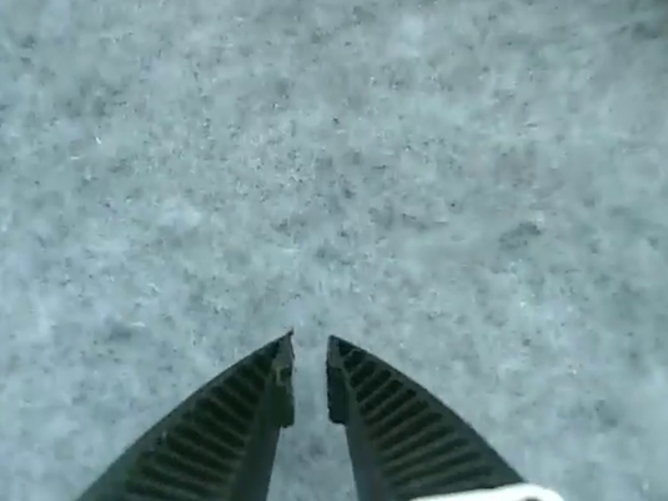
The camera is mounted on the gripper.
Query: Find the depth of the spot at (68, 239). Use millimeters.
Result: The spot at (68, 239) sits about 144 millimeters away.
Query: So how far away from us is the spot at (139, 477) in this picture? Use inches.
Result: The camera is 3.3 inches from the spot at (139, 477).
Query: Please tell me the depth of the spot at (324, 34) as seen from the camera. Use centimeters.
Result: Roughly 14.5 centimeters.
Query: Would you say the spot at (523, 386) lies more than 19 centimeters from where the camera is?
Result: No.
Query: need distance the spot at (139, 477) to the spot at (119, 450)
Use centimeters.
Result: That's roughly 5.9 centimeters.
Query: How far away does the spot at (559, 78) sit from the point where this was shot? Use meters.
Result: 0.139 meters.
